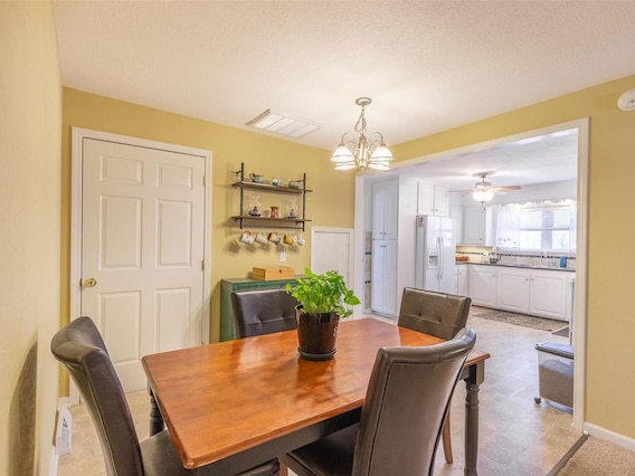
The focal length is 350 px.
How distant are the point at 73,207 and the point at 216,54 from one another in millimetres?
1583

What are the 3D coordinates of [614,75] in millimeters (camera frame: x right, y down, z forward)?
(1910, -1047, 2179)

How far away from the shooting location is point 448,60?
2062mm

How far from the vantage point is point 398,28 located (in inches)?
69.6

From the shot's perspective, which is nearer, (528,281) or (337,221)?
(337,221)

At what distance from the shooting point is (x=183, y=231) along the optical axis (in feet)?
10.1

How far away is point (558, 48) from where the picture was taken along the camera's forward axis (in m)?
1.91

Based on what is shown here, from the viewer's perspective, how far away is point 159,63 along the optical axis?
2.20 m

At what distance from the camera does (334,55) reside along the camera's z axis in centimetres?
203

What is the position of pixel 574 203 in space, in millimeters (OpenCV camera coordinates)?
(4249, -565, 5622)

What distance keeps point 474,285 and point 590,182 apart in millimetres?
4394

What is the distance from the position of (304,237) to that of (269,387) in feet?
8.74

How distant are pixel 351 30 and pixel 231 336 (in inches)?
99.5

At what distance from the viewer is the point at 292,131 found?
3364 mm

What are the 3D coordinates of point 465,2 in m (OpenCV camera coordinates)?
(0.68, -1.09, 1.58)

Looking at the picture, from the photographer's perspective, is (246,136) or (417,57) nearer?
(417,57)

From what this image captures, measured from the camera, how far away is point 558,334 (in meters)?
4.57

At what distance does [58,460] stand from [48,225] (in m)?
1.34

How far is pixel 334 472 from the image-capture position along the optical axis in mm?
1229

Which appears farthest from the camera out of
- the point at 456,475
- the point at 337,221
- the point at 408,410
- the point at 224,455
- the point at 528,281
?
the point at 528,281

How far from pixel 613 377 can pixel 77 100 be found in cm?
422

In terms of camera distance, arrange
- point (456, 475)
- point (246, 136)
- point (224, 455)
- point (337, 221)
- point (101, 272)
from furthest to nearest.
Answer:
point (337, 221)
point (246, 136)
point (101, 272)
point (456, 475)
point (224, 455)

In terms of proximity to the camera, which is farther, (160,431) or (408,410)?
(160,431)
